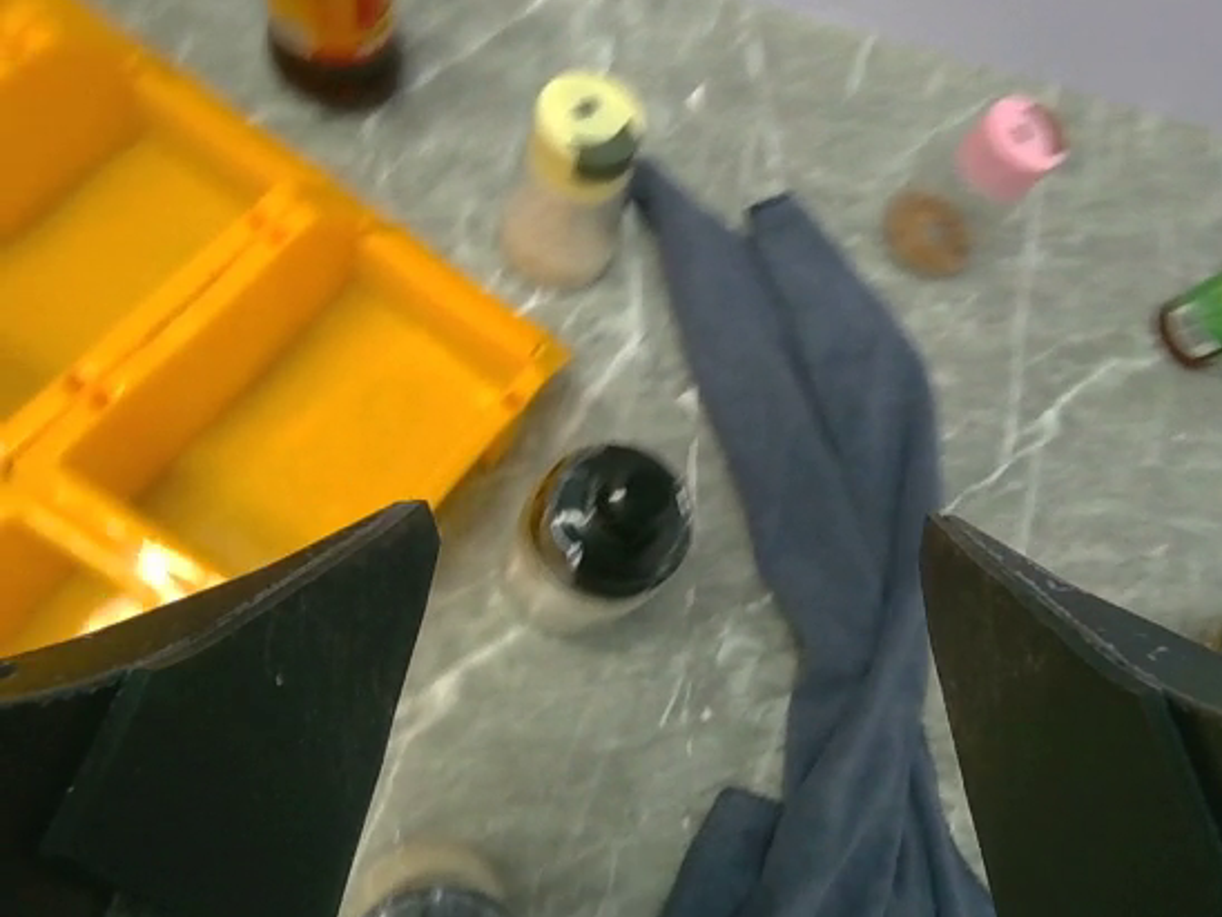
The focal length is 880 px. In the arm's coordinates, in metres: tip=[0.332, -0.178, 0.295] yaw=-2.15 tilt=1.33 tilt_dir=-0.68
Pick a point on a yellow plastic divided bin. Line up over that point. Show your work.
Yellow plastic divided bin: at (246, 364)
Going straight down, the gripper lands at: (482, 704)
Error right in the picture ≈ -0.120 m
Error up in the picture ≈ 0.132 m
Picture right, in the arm's axes = (cos(yaw), sin(yaw)) = (cos(-2.15), sin(-2.15)) = (-0.547, -0.837)
Picture up, in the arm's axes = (-sin(yaw), cos(yaw)) = (0.837, -0.547)
Move = error right * picture right + error up * picture up = -0.120 * (-0.547, -0.837) + 0.132 * (0.837, -0.547) = (0.176, 0.028) m
Goal = tip + move = (0.332, -0.178) + (0.176, 0.028) = (0.508, -0.150) m
Distance to move = sqrt(0.176^2 + 0.028^2) = 0.178 m
Already lined up (within 0.02 m)? 0.178 >= 0.02, so no
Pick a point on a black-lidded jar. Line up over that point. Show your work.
Black-lidded jar: at (607, 520)
Going straight down, the gripper lands at: (482, 704)
Error right in the picture ≈ 0.022 m
Error up in the picture ≈ 0.049 m
Picture right, in the arm's axes = (cos(yaw), sin(yaw)) = (cos(-2.15), sin(-2.15)) = (-0.547, -0.837)
Picture up, in the arm's axes = (-sin(yaw), cos(yaw)) = (0.837, -0.547)
Move = error right * picture right + error up * picture up = 0.022 * (-0.547, -0.837) + 0.049 * (0.837, -0.547) = (0.029, -0.045) m
Goal = tip + move = (0.332, -0.178) + (0.029, -0.045) = (0.361, -0.223) m
Distance to move = sqrt(0.029^2 + (-0.045)^2) = 0.054 m
Already lined up (within 0.02 m)? 0.054 >= 0.02, so no
